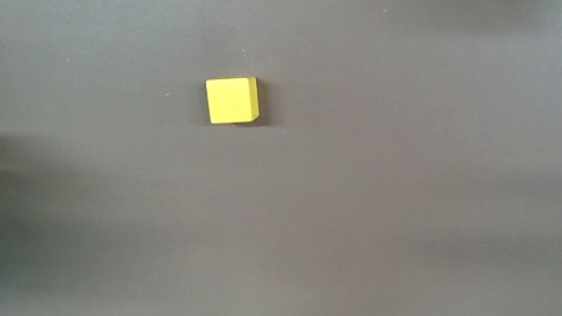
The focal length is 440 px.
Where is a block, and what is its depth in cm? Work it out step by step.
Location: (232, 100)
Edge pixels: (207, 102), (257, 98)
Apparent size = sqrt((257 - 207)**2 + (102 - 98)**2) = 50 px
Actual size ~ 5.7 cm
Distance from the camera = focal length * actual size / apparent size = 440 * 5.7 / 50 = 50.2 cm
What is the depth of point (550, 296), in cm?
60.1
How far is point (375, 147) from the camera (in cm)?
55.6
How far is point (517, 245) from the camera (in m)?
0.582
